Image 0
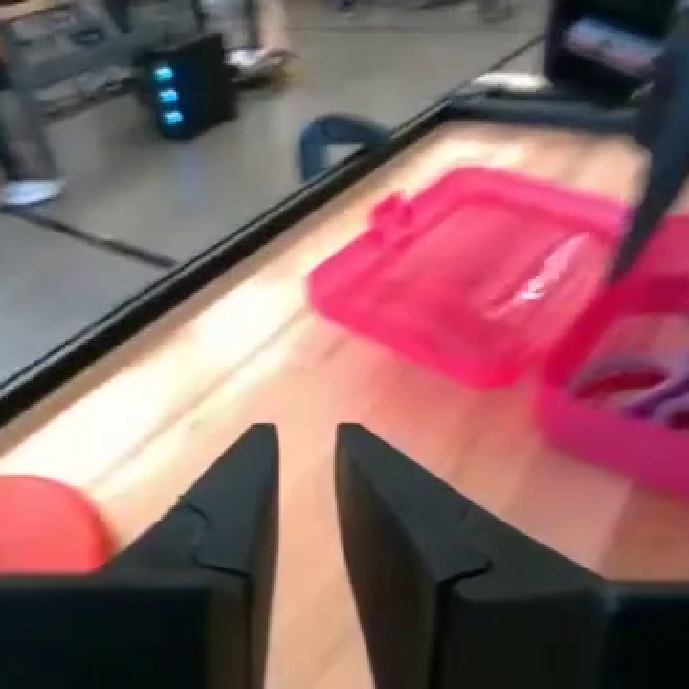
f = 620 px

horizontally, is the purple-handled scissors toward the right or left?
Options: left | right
right
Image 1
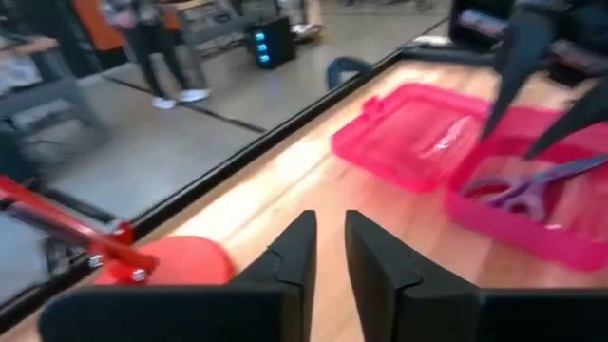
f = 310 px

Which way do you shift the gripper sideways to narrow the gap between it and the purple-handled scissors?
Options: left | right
right
